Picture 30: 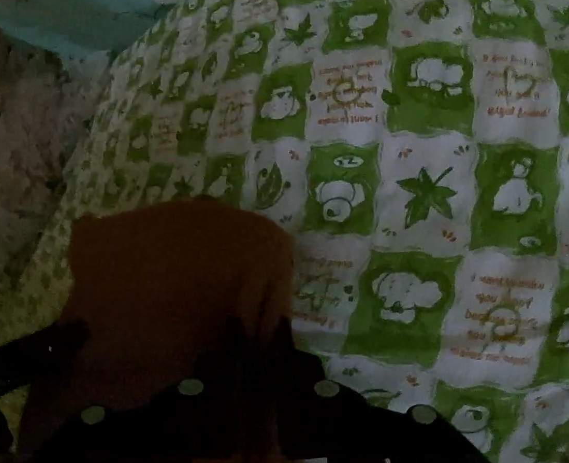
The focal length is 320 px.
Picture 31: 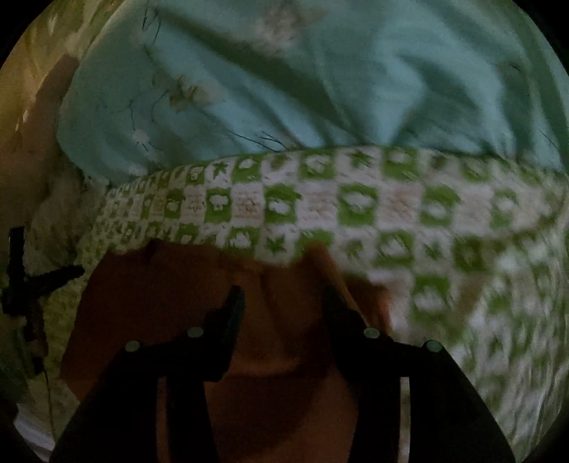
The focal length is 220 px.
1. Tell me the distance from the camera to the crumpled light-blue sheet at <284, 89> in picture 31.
18.9 centimeters
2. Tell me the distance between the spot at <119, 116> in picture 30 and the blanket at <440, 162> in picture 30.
31.2 centimeters
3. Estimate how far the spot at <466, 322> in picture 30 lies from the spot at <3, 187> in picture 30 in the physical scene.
56.1 centimeters
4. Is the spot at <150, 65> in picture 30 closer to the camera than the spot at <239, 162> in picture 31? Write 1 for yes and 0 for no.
0
